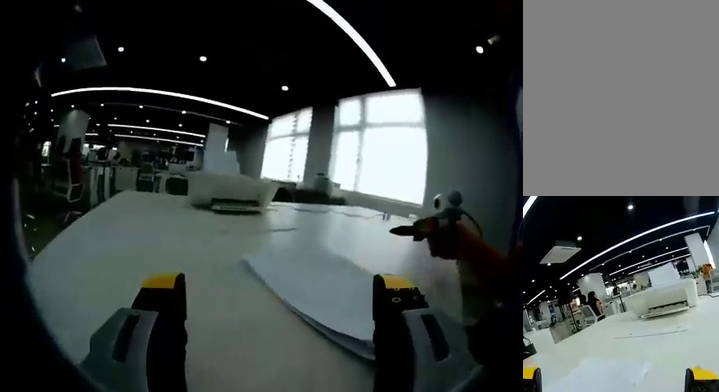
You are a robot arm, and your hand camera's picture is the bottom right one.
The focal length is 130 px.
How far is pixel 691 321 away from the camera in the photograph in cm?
44.3

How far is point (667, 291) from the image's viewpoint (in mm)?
701

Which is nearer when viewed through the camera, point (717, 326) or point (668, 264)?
point (717, 326)

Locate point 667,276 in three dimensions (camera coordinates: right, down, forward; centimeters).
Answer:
(35.3, -14.1, 95.5)

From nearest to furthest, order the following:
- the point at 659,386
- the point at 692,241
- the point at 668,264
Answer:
the point at 659,386 < the point at 668,264 < the point at 692,241

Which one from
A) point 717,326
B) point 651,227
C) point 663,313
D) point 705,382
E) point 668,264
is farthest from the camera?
point 651,227

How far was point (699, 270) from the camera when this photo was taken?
2761 mm

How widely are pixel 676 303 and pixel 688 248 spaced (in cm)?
529.5

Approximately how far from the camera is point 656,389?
0.175m

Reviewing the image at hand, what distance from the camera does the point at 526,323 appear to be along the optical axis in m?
2.969

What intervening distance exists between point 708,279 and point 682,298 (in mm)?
2485

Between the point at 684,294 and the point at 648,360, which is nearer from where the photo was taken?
the point at 648,360

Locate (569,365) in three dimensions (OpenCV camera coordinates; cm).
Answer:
(-16.9, 23.2, 36.2)

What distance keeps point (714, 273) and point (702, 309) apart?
252.9cm

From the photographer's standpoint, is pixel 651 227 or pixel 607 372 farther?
pixel 651 227

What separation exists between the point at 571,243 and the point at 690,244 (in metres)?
4.651

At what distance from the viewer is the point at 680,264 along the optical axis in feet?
19.335

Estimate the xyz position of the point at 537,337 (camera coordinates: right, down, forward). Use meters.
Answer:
(-1.353, 0.671, 1.740)

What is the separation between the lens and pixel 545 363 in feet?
1.383

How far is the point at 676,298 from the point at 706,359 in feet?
1.757

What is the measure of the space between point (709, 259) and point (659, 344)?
19.218 feet

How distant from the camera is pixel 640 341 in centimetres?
42.6

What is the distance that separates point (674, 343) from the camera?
333mm
